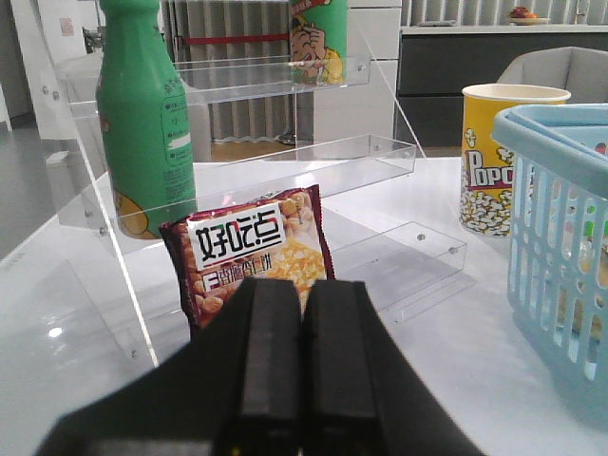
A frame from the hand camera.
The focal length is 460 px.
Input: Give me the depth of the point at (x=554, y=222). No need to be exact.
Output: 35 centimetres
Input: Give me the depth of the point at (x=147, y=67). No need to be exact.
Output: 34 centimetres
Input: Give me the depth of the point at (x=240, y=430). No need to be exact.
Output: 7 centimetres
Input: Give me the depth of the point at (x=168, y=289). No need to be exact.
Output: 50 centimetres
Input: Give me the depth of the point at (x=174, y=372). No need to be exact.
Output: 8 centimetres
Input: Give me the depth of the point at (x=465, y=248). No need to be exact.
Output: 57 centimetres
